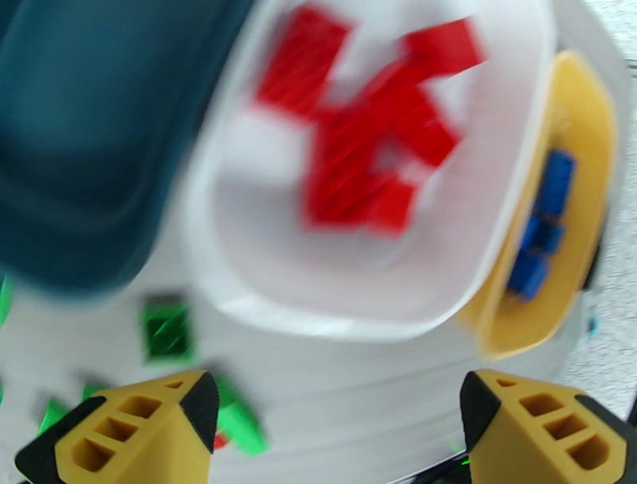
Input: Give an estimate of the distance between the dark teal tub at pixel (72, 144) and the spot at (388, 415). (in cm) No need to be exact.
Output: It comes to 34 cm.
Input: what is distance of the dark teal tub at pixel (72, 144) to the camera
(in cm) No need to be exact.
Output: 13 cm or so.
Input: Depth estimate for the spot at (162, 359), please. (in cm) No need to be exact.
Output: The camera is 16 cm from the spot at (162, 359).
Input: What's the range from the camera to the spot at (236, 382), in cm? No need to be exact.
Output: The camera is 21 cm from the spot at (236, 382).
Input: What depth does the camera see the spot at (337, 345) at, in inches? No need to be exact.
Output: 9 in or so.
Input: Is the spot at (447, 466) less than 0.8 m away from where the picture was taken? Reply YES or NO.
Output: YES.
